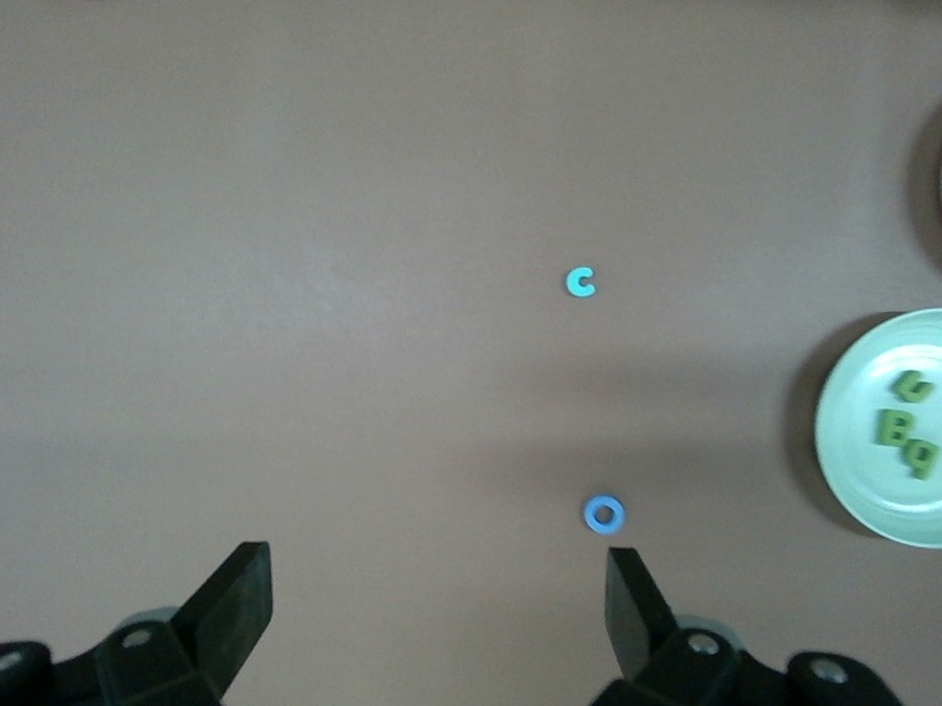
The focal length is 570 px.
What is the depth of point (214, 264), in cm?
49.7
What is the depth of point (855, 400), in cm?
48.3
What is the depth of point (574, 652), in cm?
50.7
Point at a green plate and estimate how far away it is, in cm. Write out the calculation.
Location: (880, 477)
Endpoints: (878, 327), (878, 531)
Apparent size = 531 - 327 = 204 px
Actual size ≈ 17.1 cm
Distance from the camera = focal length · actual size / apparent size = 570 · 17.1 / 204 = 47.8 cm
